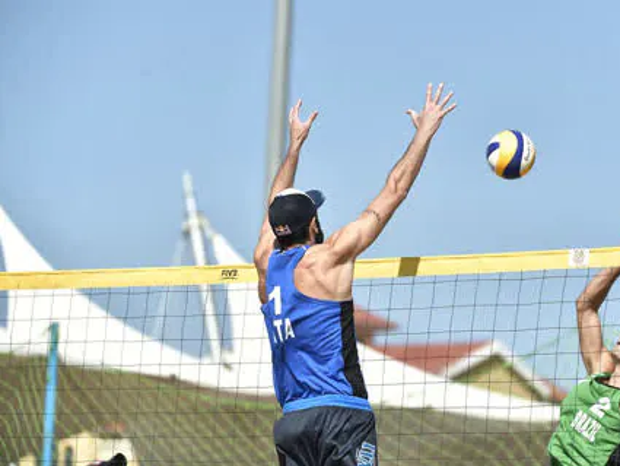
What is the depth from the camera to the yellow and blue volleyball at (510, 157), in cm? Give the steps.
Edge pixels: (485, 153), (536, 153)
Real span parallel to the image plane: about 30.7 cm
Span in pixels = 536 - 485 = 51 px
Focal length: about 2510 px
Distance from the camera = focal length * real span / span in pixels = 2510 * 30.7 / 51 = 1510.9 cm
